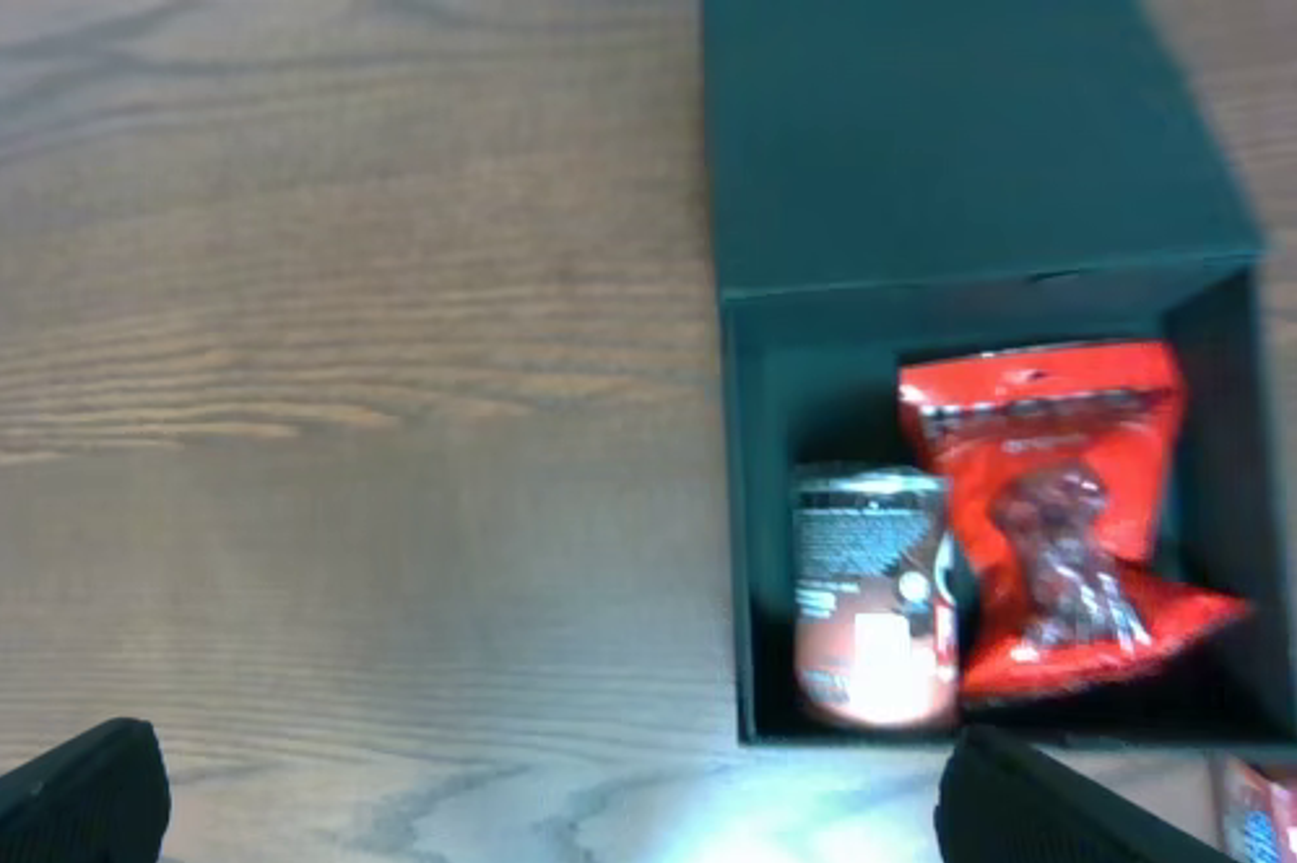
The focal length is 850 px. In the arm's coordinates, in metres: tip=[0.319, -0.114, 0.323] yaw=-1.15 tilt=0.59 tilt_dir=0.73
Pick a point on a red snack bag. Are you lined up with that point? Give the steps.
Red snack bag: pixel (1043, 427)
Where the gripper would land: (672, 603)
Error right in the image ≈ 0.160 m
Error up in the image ≈ 0.081 m
Image right, in the arm's axes = (cos(yaw), sin(yaw)) = (cos(-1.15), sin(-1.15)) = (0.408, -0.913)
Image up, in the arm's axes = (-sin(yaw), cos(yaw)) = (0.913, 0.408)
Move = error right · image right + error up · image up = 0.160 · (0.408, -0.913) + 0.081 · (0.913, 0.408) = (0.139, -0.113) m
New position = tip + move = (0.319, -0.114) + (0.139, -0.113) = (0.458, -0.227) m
Length of the move = √(0.139² + (-0.113)²) = 0.179 m
Lined up (within 0.02 m)? 0.179 ≥ 0.02, so no
